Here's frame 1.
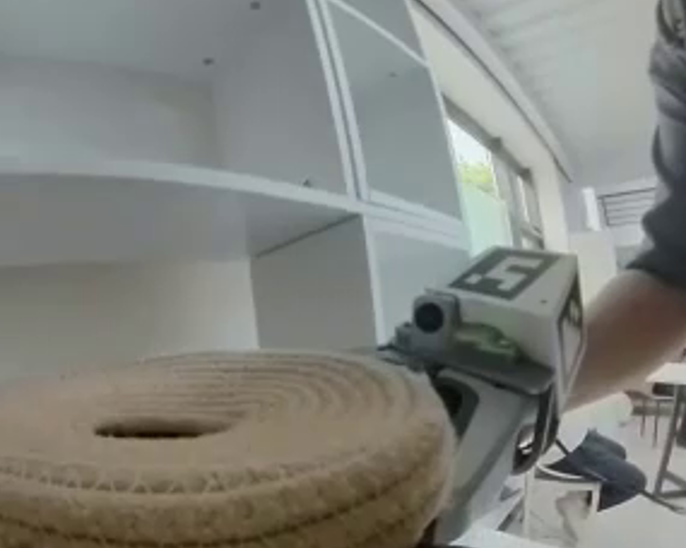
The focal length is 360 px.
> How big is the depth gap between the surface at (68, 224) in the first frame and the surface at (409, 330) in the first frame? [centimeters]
5.1
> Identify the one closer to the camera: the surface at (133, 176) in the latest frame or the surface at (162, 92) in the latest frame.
surface at (133, 176) in the latest frame
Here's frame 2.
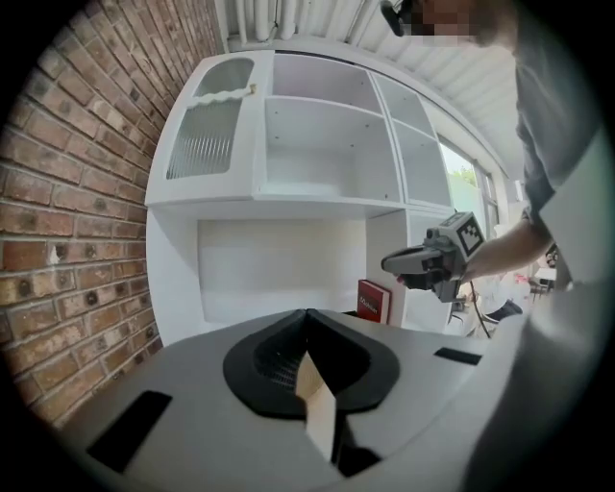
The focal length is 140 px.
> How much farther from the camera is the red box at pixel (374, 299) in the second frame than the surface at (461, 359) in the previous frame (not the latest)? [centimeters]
25.6
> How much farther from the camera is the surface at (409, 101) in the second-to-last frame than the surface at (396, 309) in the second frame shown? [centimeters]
29.8
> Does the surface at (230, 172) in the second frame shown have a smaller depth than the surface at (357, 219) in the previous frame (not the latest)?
Yes.
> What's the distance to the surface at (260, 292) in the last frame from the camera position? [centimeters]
61.4
